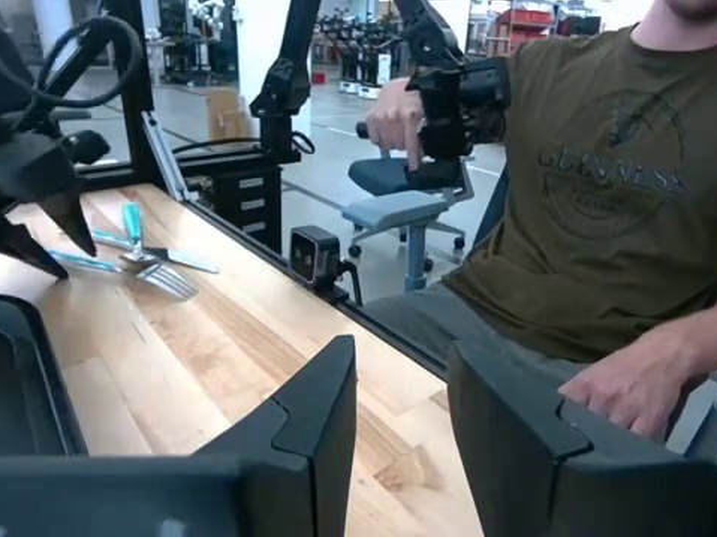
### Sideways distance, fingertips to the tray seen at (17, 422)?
8.9 in left

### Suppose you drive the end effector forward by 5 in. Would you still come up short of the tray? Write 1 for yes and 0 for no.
1

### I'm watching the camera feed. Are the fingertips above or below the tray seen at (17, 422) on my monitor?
above

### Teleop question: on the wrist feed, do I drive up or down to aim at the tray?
down

